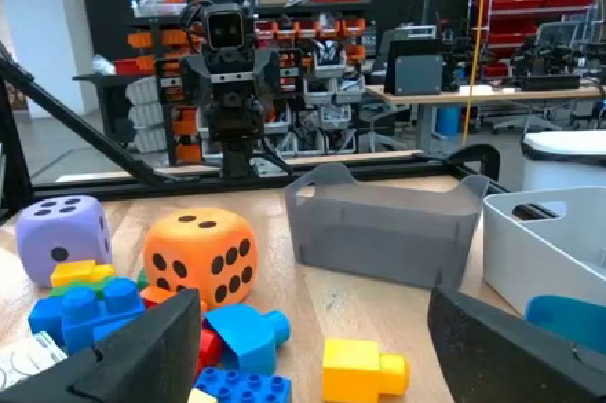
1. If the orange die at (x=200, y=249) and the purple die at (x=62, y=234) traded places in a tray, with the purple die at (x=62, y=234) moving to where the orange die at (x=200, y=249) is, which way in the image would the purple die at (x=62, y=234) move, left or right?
Right.
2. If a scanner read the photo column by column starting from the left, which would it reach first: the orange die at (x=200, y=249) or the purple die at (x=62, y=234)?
The purple die.
